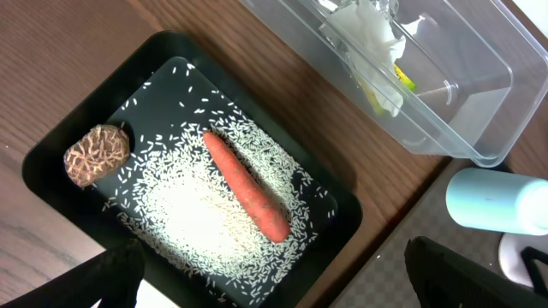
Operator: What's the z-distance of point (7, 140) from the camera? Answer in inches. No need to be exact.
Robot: approximately 10in
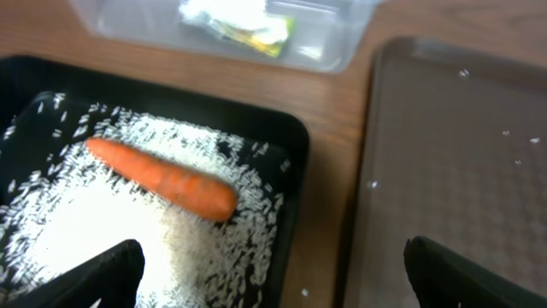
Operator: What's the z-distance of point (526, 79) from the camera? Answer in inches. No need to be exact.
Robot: approximately 13in
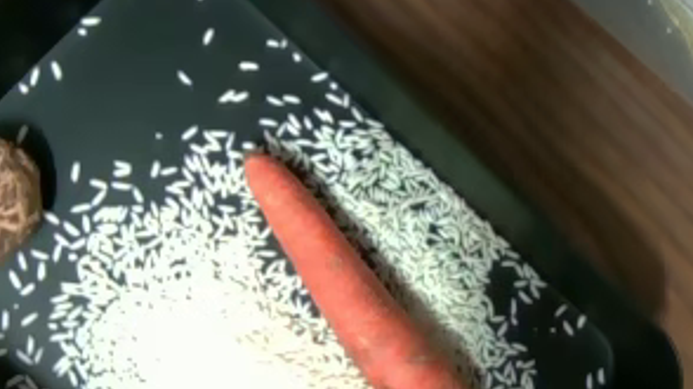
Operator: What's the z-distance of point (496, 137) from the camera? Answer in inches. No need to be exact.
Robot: approximately 12in
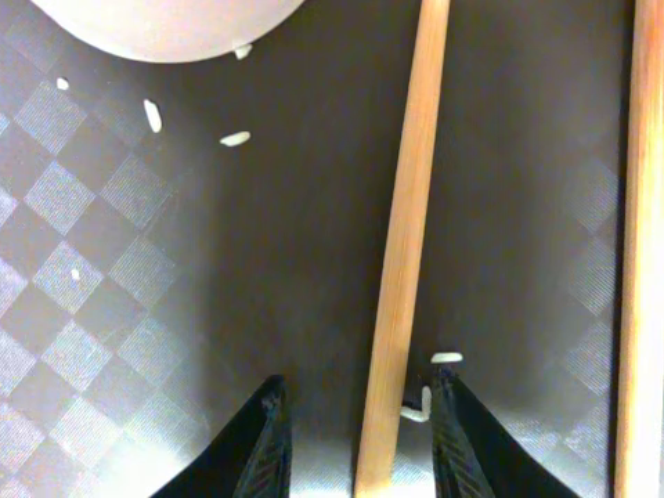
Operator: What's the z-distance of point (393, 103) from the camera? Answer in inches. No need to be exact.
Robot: approximately 4in
